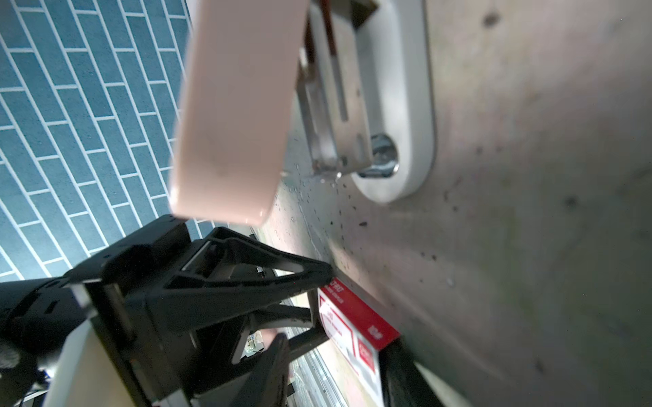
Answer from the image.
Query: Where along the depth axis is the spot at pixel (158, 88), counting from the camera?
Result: Approx. 0.556 metres
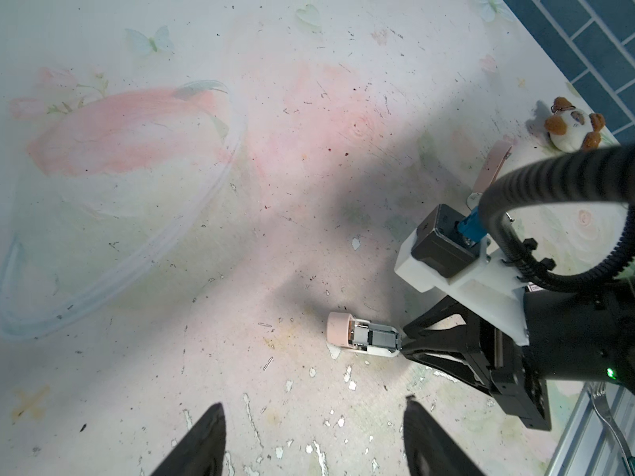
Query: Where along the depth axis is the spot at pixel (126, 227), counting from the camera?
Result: Approx. 0.229 metres
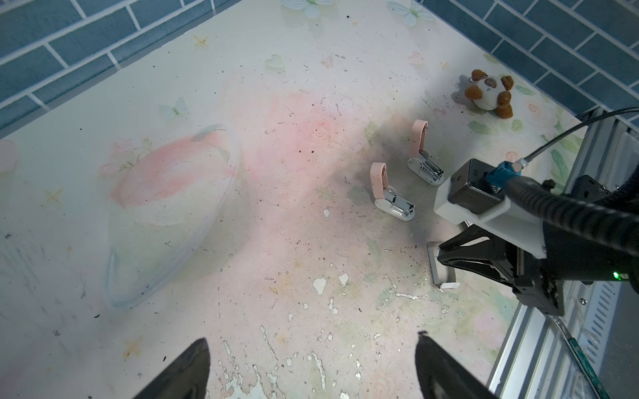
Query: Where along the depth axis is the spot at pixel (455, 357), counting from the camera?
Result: Approx. 0.306 metres
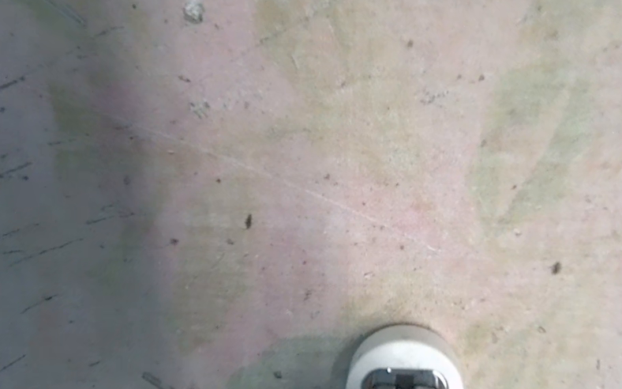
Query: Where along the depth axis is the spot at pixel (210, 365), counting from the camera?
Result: Approx. 0.138 metres
